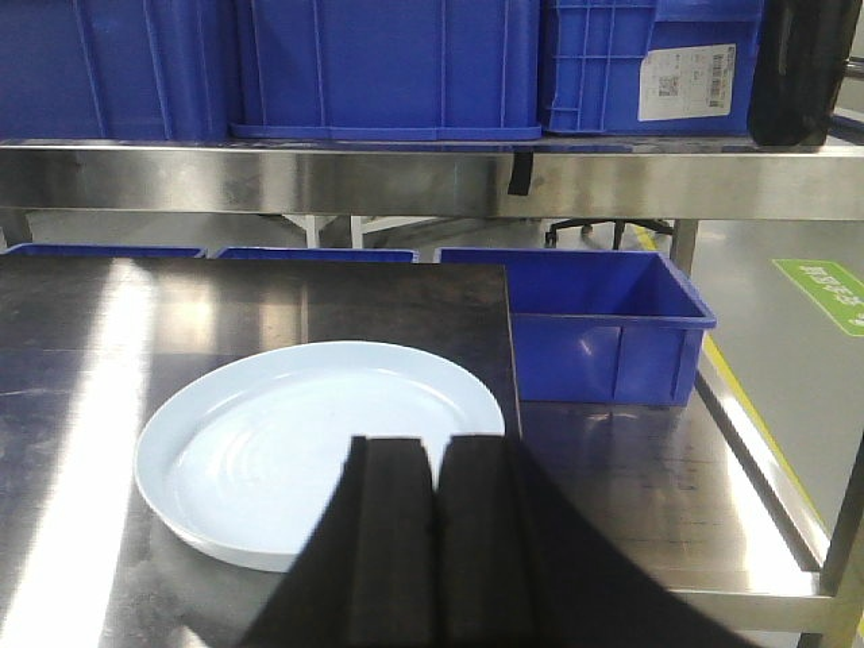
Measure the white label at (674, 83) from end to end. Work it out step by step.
True size: about 10.0 cm
Opposite edges: (640, 86), (733, 79)
Size in pixels = sqrt((733 - 640)^2 + (86 - 79)^2) = 93 px
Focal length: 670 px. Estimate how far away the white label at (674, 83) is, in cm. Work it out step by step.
Depth = focal length * true size / size in pixels = 670 * 10.0 / 93 = 72.0 cm
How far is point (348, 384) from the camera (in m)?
0.41
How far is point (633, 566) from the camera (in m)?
0.08
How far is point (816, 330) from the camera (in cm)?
202.2
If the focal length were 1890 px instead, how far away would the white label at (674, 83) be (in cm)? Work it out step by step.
Depth = focal length * true size / size in pixels = 1890 * 10.0 / 93 = 203.2 cm
